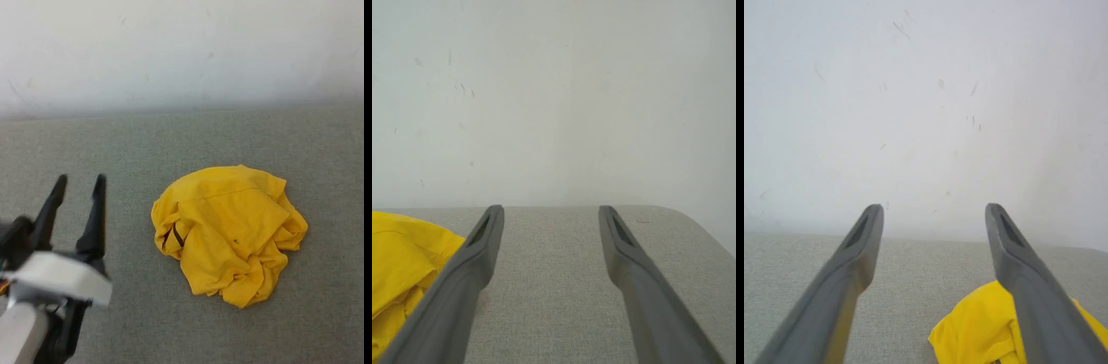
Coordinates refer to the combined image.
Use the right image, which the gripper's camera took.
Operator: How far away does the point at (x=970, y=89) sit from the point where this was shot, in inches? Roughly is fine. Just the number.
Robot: 19
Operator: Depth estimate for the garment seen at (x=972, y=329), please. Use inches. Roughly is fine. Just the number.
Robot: 9
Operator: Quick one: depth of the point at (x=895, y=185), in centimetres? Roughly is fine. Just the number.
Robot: 55
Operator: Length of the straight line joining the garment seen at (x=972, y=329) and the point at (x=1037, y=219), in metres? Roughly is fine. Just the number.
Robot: 0.50
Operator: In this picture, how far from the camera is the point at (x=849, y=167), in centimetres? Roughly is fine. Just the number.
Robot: 51
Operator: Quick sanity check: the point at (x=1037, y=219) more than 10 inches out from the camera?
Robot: yes
